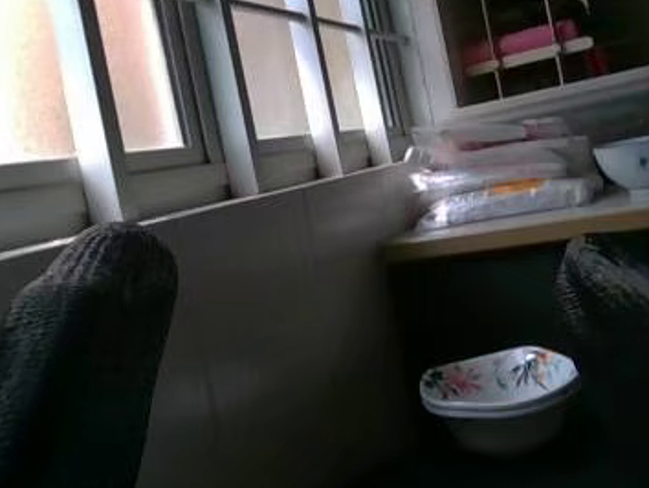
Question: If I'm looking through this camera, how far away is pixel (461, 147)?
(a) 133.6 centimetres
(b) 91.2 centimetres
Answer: (b) 91.2 centimetres

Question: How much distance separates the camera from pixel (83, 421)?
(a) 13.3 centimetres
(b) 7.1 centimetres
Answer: (b) 7.1 centimetres

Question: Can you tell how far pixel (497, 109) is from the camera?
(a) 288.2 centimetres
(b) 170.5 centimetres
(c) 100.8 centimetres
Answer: (c) 100.8 centimetres

